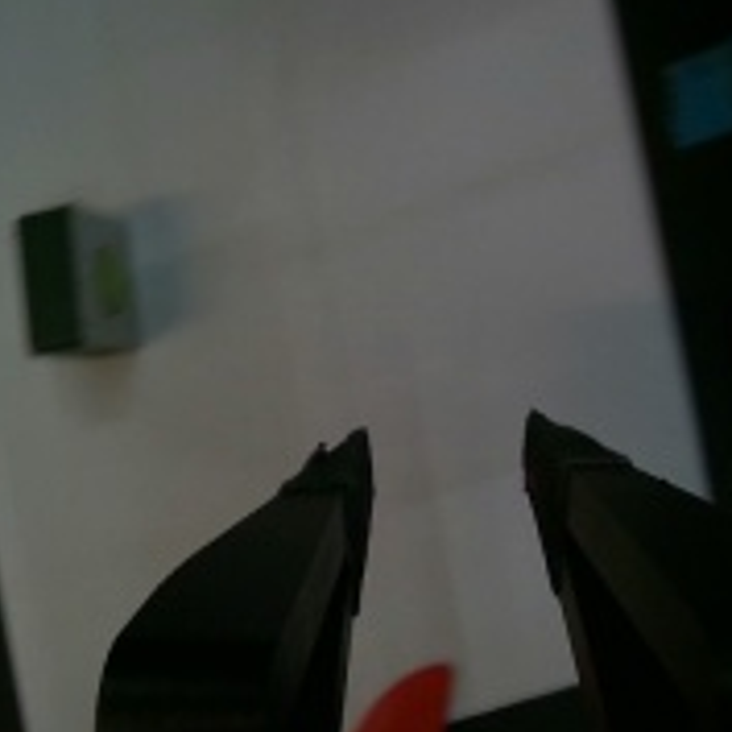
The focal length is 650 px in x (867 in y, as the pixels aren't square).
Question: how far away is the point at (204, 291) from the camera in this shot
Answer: I'd estimate 25.6cm.

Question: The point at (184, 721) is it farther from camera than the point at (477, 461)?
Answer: No.

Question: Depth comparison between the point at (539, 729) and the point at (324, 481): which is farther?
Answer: I think the point at (539, 729).

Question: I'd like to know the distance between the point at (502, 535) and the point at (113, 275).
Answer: About 16.7cm apart.

